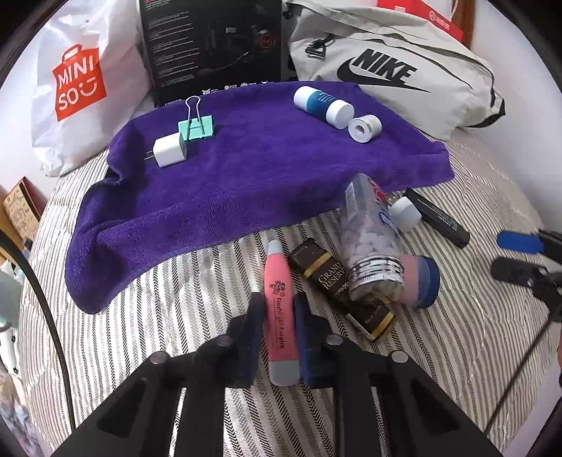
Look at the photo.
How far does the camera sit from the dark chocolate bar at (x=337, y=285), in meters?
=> I'd say 0.122 meters.
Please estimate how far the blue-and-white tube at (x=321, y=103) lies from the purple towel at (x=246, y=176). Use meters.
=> Straight line: 0.135 meters.
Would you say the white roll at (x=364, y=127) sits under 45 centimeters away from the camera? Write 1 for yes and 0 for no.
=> 1
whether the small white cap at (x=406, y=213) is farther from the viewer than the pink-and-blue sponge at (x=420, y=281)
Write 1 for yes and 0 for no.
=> 1
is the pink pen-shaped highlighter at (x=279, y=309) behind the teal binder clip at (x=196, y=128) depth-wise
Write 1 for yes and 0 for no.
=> 0
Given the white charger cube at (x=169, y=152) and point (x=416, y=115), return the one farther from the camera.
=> Point (x=416, y=115) is more distant.
